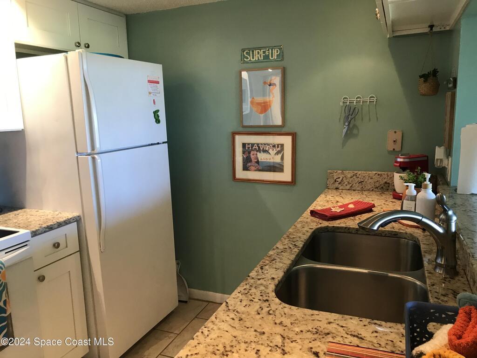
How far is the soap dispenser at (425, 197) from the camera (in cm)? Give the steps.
Opposite edges: (429, 173), (424, 216)
Real size parallel to the image plane ≈ 17.7 cm
Size in pixels = sqrt((429 - 424)^2 + (216 - 173)^2) = 43 px
Focal length ≈ 390 px
Distance from the camera = focal length * real size / size in pixels = 390 * 17.7 / 43 = 160.5 cm
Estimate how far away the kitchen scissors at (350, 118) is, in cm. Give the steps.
Opposite edges: (346, 104), (344, 138)
Real size parallel to the image plane ≈ 19.3 cm
Size in pixels = sqrt((346 - 344)^2 + (138 - 104)^2) = 34 px
Distance from the camera = focal length * real size / size in pixels = 390 * 19.3 / 34 = 221.4 cm
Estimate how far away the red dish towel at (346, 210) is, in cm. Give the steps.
Opposite edges: (312, 216), (374, 203)
Real size parallel to the image plane ≈ 29.7 cm
Size in pixels = sqrt((374 - 312)^2 + (216 - 203)^2) = 63 px
Distance from the camera = focal length * real size / size in pixels = 390 * 29.7 / 63 = 183.9 cm
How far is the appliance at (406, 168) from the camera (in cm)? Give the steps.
Opposite edges: (401, 153), (401, 198)
Real size parallel to the image plane ≈ 23.4 cm
Size in pixels = 198 - 153 = 45 px
Distance from the camera = focal length * real size / size in pixels = 390 * 23.4 / 45 = 202.8 cm
